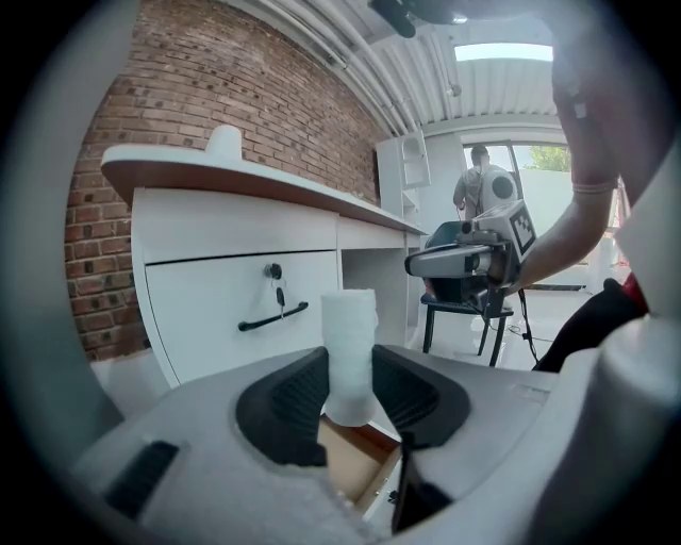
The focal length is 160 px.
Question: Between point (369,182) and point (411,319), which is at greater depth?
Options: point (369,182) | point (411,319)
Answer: point (369,182)

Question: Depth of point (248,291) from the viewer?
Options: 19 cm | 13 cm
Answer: 19 cm

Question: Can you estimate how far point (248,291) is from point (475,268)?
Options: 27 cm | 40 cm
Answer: 27 cm

